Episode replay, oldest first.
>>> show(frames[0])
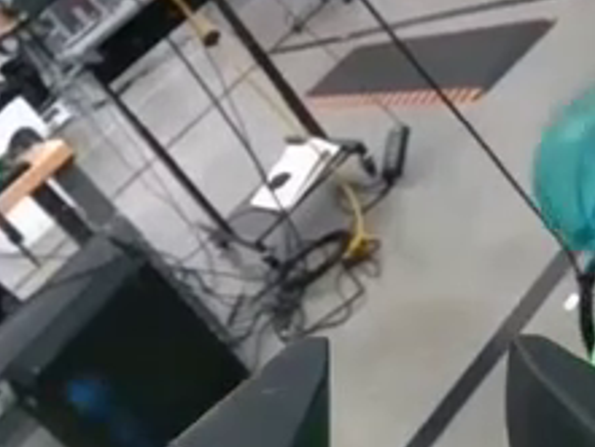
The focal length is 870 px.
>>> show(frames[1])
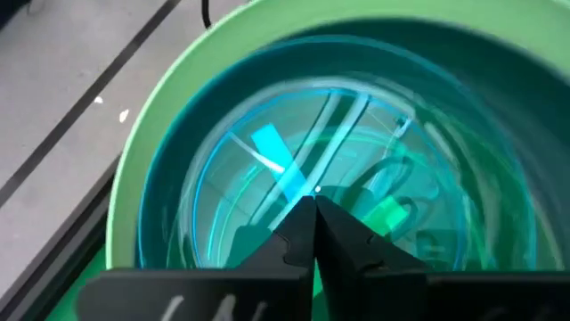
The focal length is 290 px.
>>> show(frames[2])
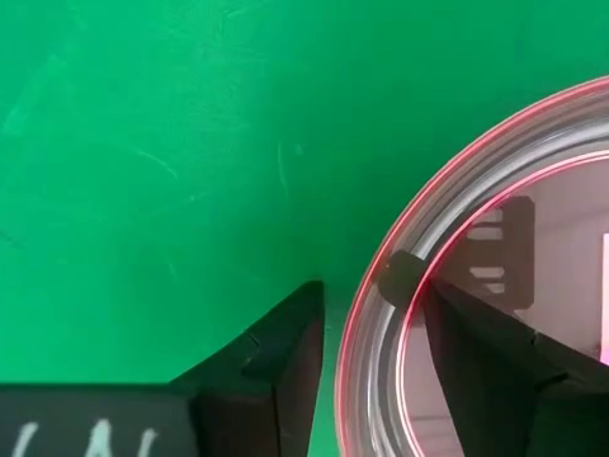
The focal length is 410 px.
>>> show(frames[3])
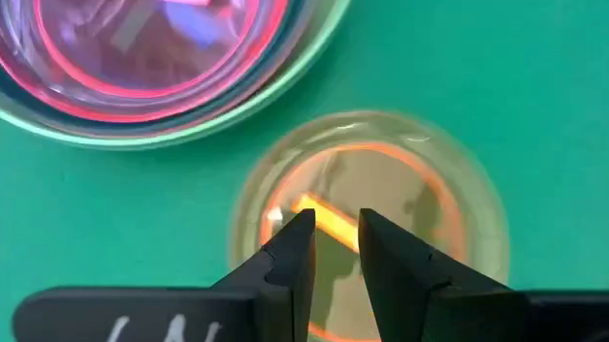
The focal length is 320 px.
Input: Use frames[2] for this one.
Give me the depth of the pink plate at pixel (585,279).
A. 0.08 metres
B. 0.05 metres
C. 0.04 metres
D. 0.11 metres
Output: D
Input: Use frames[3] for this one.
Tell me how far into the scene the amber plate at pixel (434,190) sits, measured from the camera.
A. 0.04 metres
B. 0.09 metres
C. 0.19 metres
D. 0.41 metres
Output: C
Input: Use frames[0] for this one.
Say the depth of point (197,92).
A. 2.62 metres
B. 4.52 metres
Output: B
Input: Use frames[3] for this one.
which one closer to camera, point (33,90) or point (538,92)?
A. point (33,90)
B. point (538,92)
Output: A
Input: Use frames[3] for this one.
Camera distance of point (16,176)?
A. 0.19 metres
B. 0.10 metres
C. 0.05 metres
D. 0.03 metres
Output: A
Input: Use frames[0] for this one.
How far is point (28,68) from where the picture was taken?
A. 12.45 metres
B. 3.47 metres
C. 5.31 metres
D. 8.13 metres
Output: B
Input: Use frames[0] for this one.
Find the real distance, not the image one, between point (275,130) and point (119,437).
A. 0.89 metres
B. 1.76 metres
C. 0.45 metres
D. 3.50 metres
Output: B
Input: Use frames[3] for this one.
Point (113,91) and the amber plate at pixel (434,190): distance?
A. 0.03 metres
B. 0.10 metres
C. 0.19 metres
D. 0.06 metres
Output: C
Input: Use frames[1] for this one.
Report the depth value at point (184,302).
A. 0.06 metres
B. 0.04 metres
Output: B
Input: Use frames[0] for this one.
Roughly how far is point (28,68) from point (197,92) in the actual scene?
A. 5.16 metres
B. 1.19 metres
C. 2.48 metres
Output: B
